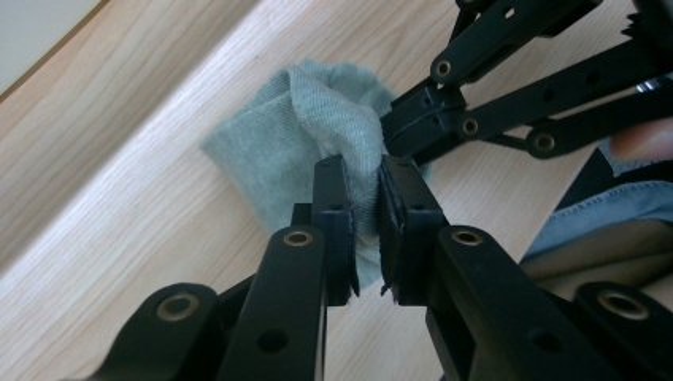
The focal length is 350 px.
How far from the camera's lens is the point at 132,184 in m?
0.139

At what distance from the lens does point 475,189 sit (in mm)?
169

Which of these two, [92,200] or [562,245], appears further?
[562,245]

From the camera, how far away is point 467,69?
0.352ft

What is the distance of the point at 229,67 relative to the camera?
0.149 m

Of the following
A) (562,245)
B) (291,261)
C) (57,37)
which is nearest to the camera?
(291,261)

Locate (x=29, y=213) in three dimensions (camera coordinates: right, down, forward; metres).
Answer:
(-0.119, 0.009, 0.132)

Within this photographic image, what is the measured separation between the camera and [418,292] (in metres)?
0.081

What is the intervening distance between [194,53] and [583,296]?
0.156 m

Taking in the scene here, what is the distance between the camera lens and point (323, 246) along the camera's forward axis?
7.0cm

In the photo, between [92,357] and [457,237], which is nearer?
[457,237]

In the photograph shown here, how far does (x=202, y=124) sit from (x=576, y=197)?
0.815 feet

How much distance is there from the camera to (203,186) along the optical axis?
145mm

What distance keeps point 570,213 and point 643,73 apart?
18.2cm

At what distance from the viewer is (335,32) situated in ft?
0.523

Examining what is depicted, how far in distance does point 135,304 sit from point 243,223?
0.173 ft

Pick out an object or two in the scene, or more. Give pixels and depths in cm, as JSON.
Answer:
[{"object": "grey-green knitted cloth", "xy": [318, 126], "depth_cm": 8.6}]

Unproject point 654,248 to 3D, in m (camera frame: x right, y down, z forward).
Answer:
(0.221, 0.040, 0.238)
